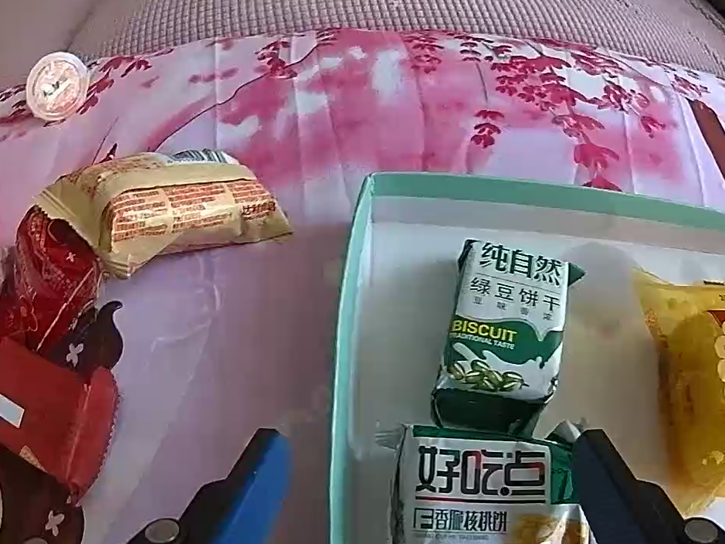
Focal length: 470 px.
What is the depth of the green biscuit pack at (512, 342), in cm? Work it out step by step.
True size ≈ 4.0 cm
Opposite edges: (448, 330), (560, 352)
Size in the image = √((560 - 448)² + (352 - 330)²) = 114 px
Distance from the camera = focal length × true size / size in the image = 470 × 4.0 / 114 = 16.5 cm
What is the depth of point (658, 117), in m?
0.276
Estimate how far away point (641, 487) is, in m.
0.085
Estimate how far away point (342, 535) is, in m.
0.130
